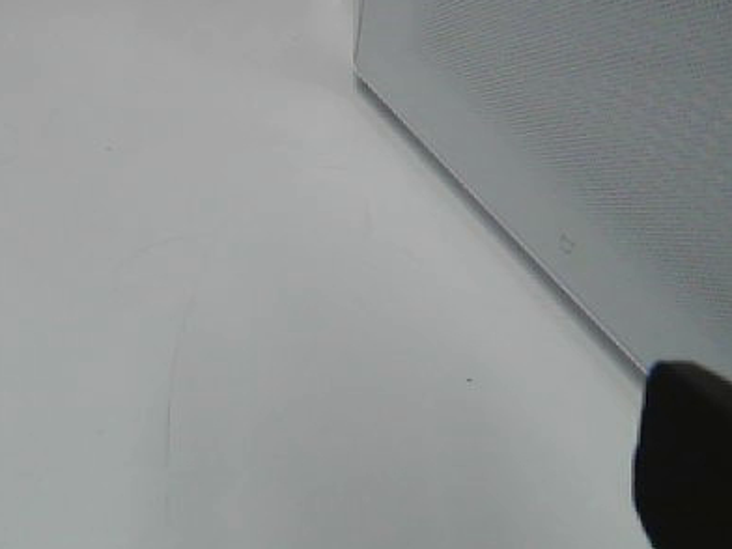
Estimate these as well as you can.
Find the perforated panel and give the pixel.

(x=661, y=81)

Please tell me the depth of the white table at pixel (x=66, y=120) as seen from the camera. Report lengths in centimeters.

51.1 centimeters

